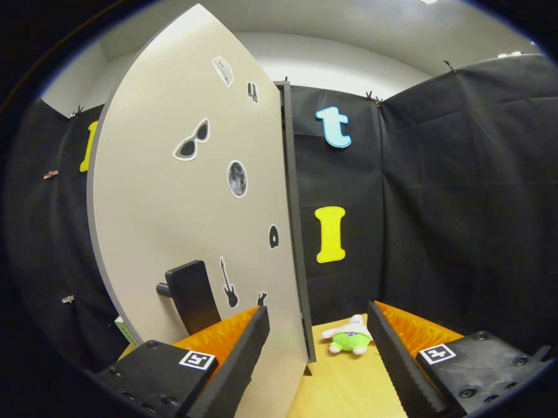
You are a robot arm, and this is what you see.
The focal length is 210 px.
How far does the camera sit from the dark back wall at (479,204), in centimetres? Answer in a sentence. Looking through the camera, the dark back wall at (479,204) is about 51.0 centimetres away.
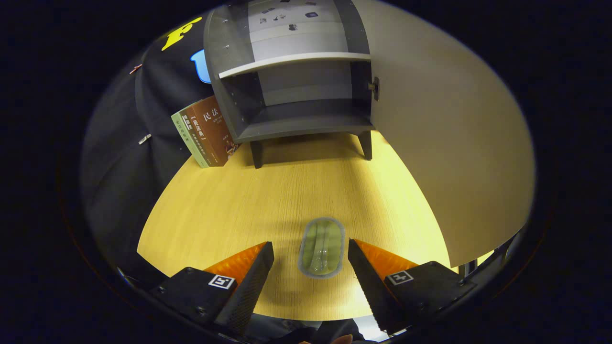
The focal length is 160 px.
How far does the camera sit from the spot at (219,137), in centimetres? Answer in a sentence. Looking through the camera, the spot at (219,137) is about 44.8 centimetres away.
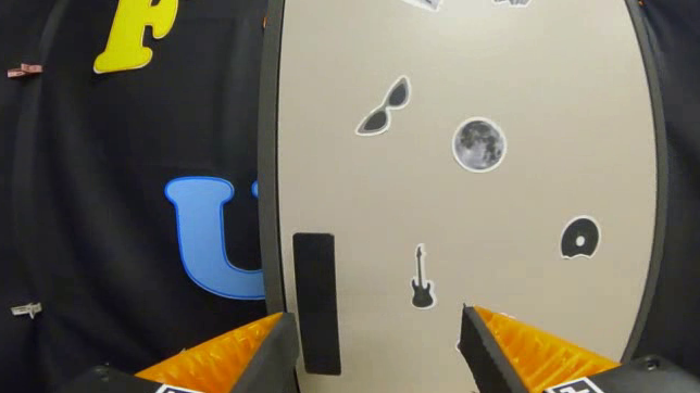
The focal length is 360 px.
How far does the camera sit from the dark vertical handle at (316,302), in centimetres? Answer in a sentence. Looking through the camera, the dark vertical handle at (316,302) is about 27.0 centimetres away.
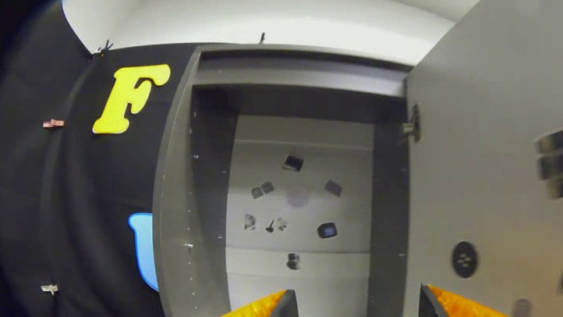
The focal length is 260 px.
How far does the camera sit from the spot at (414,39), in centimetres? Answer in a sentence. Looking through the camera, the spot at (414,39) is about 103.3 centimetres away.
